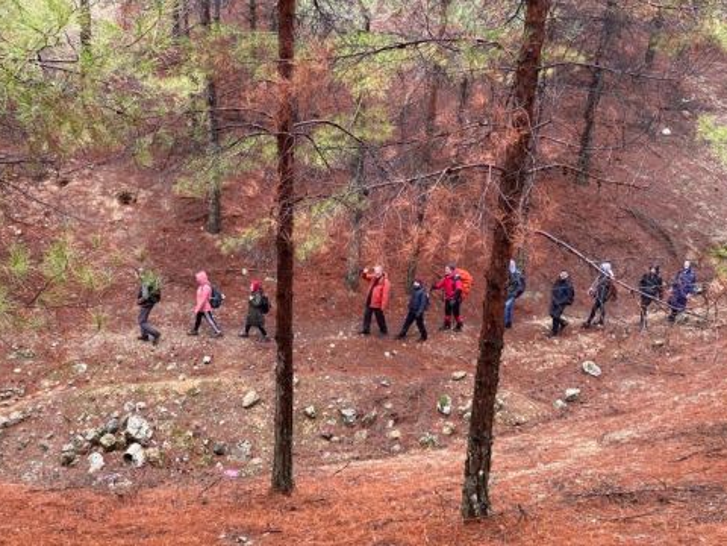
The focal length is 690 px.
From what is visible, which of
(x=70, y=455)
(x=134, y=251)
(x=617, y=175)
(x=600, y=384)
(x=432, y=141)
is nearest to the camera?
(x=432, y=141)

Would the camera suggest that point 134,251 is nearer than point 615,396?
No

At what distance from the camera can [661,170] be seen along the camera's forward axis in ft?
79.4

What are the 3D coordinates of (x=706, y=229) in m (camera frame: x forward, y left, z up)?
(22.09, -11.01, 1.39)

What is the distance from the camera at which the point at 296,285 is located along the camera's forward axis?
17414mm

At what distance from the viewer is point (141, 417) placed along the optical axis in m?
12.8

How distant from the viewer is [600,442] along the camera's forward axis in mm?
11607

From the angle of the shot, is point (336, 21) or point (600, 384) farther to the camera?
point (600, 384)

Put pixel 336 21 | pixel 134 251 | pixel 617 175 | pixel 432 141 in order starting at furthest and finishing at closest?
1. pixel 617 175
2. pixel 134 251
3. pixel 336 21
4. pixel 432 141

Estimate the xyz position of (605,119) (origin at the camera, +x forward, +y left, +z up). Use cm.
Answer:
(2323, -815, 518)

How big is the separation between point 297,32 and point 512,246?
156 inches

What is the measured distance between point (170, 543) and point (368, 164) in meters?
5.61

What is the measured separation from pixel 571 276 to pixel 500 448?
8429 millimetres

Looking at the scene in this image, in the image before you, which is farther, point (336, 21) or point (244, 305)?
point (244, 305)

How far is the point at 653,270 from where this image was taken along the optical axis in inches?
610

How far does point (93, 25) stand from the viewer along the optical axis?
659 centimetres

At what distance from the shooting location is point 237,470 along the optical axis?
12057 millimetres

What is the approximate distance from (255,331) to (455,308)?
4637 millimetres

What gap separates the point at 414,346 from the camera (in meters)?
15.4

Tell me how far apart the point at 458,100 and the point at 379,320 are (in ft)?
18.5

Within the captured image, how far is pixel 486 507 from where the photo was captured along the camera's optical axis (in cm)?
789

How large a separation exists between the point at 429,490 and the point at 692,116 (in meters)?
22.7

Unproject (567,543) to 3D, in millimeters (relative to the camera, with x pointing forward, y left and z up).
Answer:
(7529, -2226, -2954)
